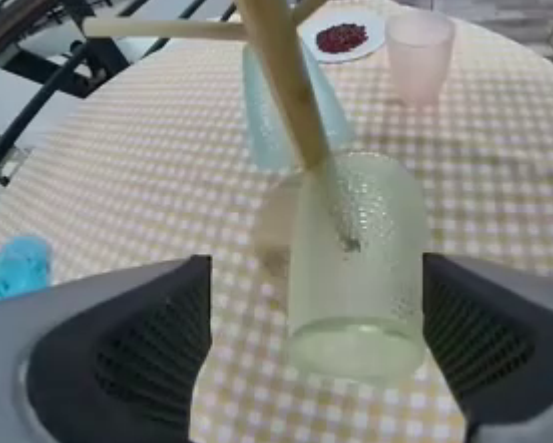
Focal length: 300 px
Operator: How far away does the spot at pixel [297, 123] sit from the point where this was shot?
Robot: Approx. 14.7 cm.
Operator: How far away does the spot at pixel [299, 57] sit from the point where this was shot?
Robot: Approx. 11.6 cm.
Operator: How far away does the pale green cup at [353, 277] sit from the point where this was shot?
Robot: Approx. 12.4 cm.
Operator: How far away does the spot at pixel [257, 249] sit from the point where this was shot?
Robot: Approx. 30.8 cm.
